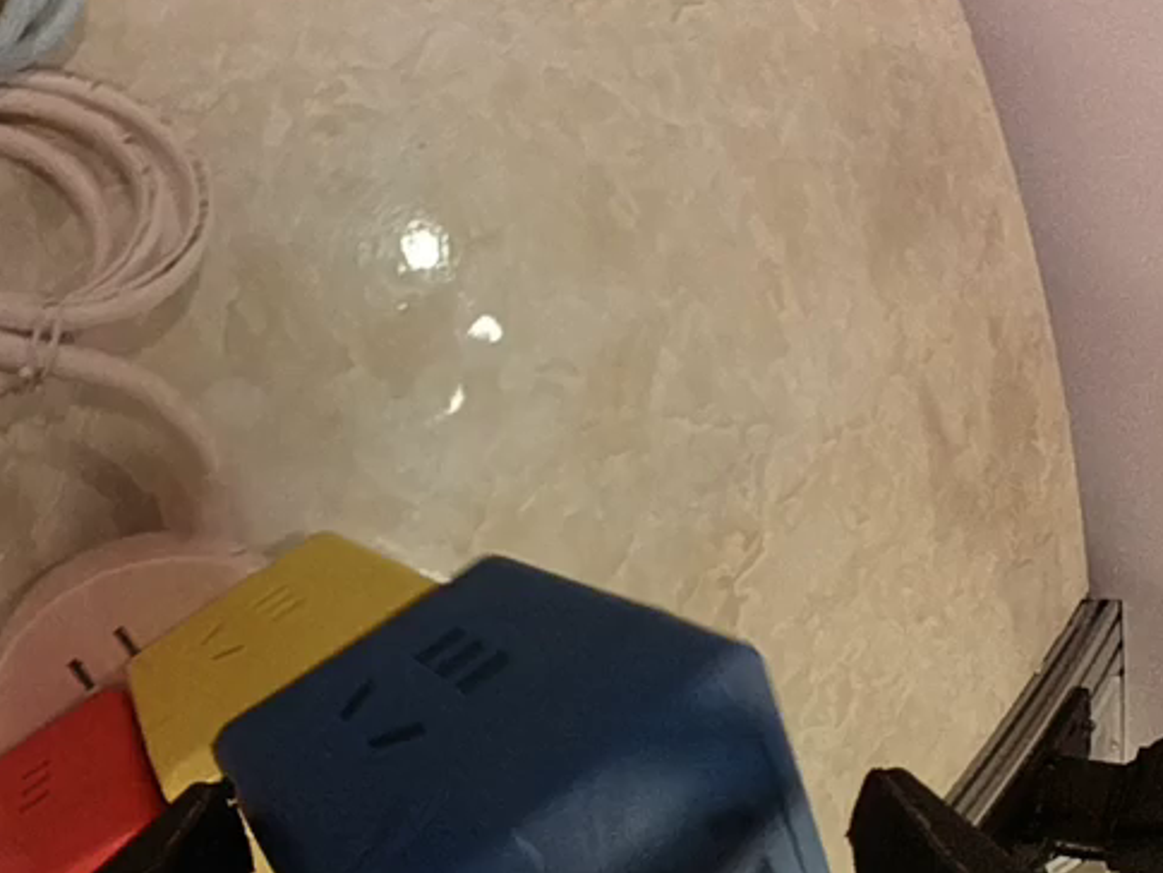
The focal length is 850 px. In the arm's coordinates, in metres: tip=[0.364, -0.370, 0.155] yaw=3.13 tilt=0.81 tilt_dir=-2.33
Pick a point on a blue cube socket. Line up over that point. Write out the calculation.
Blue cube socket: at (559, 823)
Where the gripper would land: (547, 827)
Offset right in the image ≈ -0.003 m
Offset up in the image ≈ 0.003 m
Image right, in the arm's axes = (cos(yaw), sin(yaw)) = (cos(3.13), sin(3.13)) = (-1.000, 0.012)
Image up, in the arm's axes = (-sin(yaw), cos(yaw)) = (-0.012, -1.000)
Move = offset right * image right + offset up * image up = -0.003 * (-1.000, 0.012) + 0.003 * (-0.012, -1.000) = (0.003, -0.003) m
Goal = tip + move = (0.364, -0.370) + (0.003, -0.003) = (0.367, -0.373) m
Distance to move = sqrt(0.003^2 + (-0.003)^2) = 0.004 m
Lined up before the move (within 0.02 m)? 0.004 < 0.02, so yes
